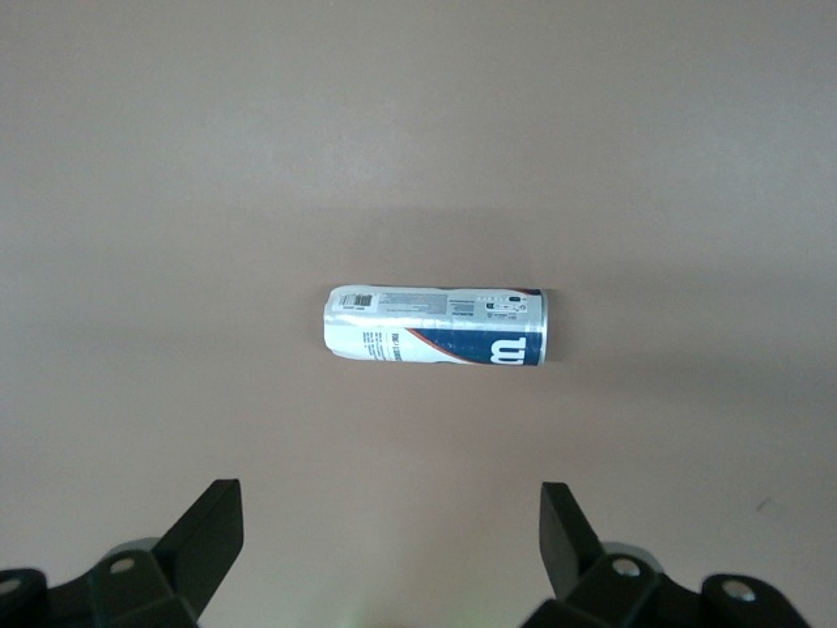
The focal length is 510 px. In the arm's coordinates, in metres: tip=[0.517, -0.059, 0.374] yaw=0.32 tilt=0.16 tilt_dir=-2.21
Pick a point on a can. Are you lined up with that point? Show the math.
Can: at (461, 326)
Spot straight below the gripper: (455, 327)
Gap right in the picture: about 0.005 m
Gap up in the picture: about 0.000 m
Picture right, in the arm's axes = (cos(yaw), sin(yaw)) = (cos(0.32), sin(0.32)) = (0.949, 0.315)
Picture up, in the arm's axes = (-sin(yaw), cos(yaw)) = (-0.315, 0.949)
Move = gap right * picture right + gap up * picture up = 0.005 * (0.949, 0.315) + 0.000 * (-0.315, 0.949) = (0.005, 0.002) m
Target = tip + move = (0.517, -0.059) + (0.005, 0.002) = (0.522, -0.057) m
Length of the move = sqrt(0.005^2 + 0.002^2) = 0.005 m
Lined up (within 0.02 m)? 0.005 < 0.02, so yes
